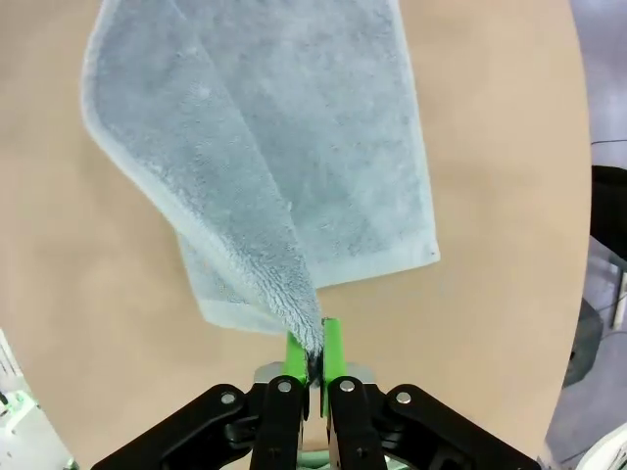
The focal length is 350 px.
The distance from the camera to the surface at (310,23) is 20.9 cm.
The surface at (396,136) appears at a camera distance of 23.2 cm.
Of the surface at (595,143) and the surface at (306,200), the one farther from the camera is the surface at (595,143).
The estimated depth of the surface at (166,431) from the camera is 8.0 cm.
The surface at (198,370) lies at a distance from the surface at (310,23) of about 28.3 cm.
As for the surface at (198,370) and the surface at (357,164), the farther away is the surface at (198,370).
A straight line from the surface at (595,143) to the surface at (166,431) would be 163.6 cm long.
